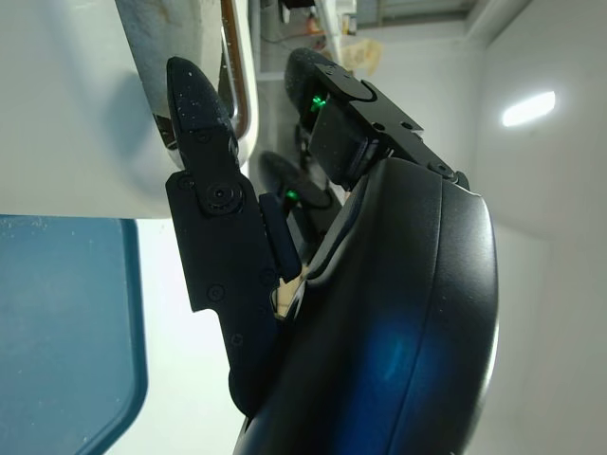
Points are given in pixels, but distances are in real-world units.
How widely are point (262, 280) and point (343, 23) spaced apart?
1.99 m

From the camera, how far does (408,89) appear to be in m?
4.05

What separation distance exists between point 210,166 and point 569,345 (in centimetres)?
368.7

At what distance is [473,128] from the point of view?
3.91 meters

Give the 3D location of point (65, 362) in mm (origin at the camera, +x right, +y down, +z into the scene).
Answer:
(-195, 120, 240)

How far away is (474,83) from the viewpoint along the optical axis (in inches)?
151.16

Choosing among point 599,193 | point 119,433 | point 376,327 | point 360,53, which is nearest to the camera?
point 376,327

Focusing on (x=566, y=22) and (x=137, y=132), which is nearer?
(x=137, y=132)

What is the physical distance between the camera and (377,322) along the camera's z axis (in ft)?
0.18

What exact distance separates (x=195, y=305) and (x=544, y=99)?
3938mm

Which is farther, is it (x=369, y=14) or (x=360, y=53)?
(x=369, y=14)

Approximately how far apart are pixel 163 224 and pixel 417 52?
4719 millimetres

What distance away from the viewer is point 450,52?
3870mm

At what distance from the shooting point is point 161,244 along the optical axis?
0.34m

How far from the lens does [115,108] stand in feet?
0.31

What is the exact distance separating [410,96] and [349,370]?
15.405 ft

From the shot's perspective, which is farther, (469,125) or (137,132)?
(469,125)

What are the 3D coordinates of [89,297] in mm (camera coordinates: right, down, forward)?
(-186, 68, 259)

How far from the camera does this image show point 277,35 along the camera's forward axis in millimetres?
2504

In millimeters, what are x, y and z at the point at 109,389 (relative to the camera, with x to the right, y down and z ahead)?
(-188, 171, 289)

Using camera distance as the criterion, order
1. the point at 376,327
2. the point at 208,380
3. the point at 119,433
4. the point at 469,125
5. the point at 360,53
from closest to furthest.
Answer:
the point at 376,327
the point at 119,433
the point at 208,380
the point at 360,53
the point at 469,125

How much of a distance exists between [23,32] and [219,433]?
651 mm

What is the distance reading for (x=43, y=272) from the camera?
217mm
